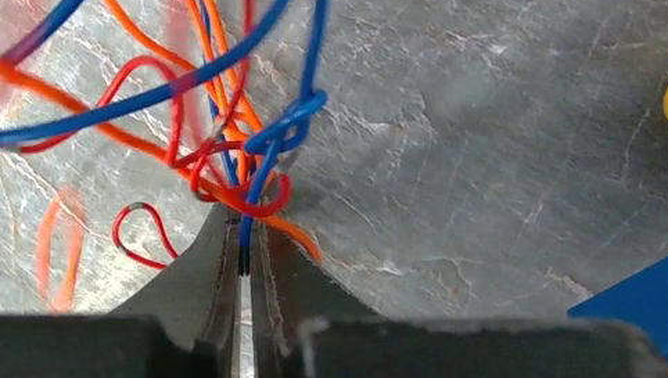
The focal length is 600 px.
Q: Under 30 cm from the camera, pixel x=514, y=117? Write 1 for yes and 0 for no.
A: 1
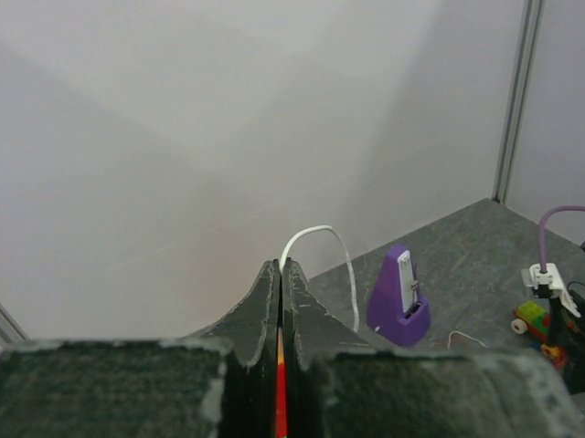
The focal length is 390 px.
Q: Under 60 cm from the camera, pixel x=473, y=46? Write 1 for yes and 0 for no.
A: 0
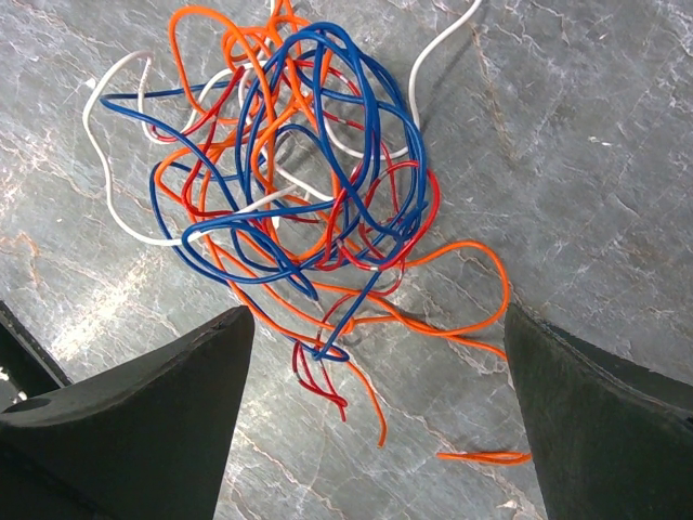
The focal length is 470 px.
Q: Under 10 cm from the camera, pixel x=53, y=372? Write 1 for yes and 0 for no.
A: 0
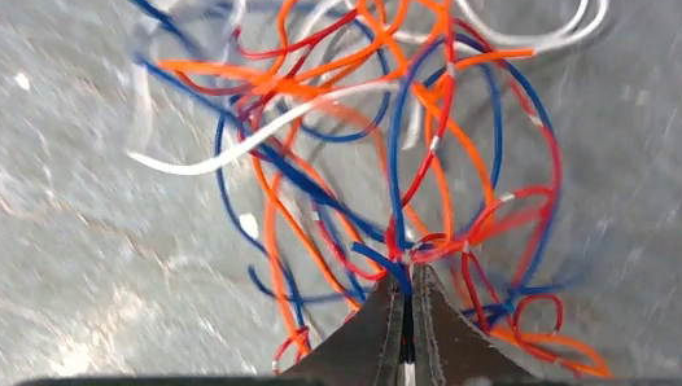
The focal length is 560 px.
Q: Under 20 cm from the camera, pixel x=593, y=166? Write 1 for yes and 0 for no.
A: 1
